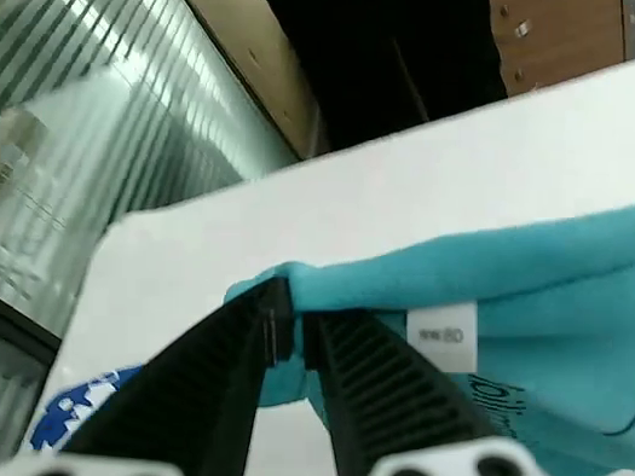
What is the depth value of point 68,231? In centimeters, please. Answer in a sentence.
I'd estimate 89 centimetres.
If I drew a straight line from point 485,207 to point 402,402, how long would it be? In centimeters, please. Answer in a sentence.
I'd say 45 centimetres.
Between point 399,290 and point 68,231, what's the distance? In centimeters, please. Tell me briefly.
Roughly 87 centimetres.
Which would the camera see as farther away: point 345,231 or point 402,402? Tell me briefly.
Point 345,231, I'd say.
Find the distance between point 485,207 and the camera. In centimeters, please. Answer in a sentence.
It's 51 centimetres away.
